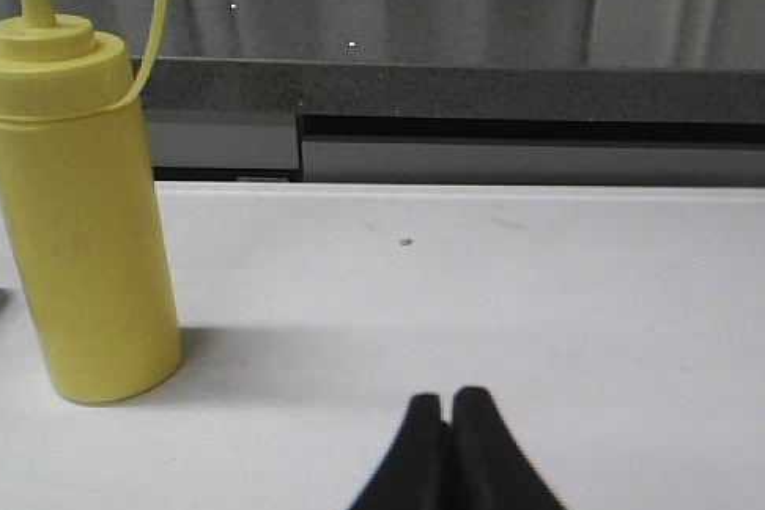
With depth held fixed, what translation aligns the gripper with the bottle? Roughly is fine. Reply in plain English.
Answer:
The in-plane displacement between the gripper axis and the bottle amounts to 16 cm left and 1 cm up.
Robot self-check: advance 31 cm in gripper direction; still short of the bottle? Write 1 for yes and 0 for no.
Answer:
0
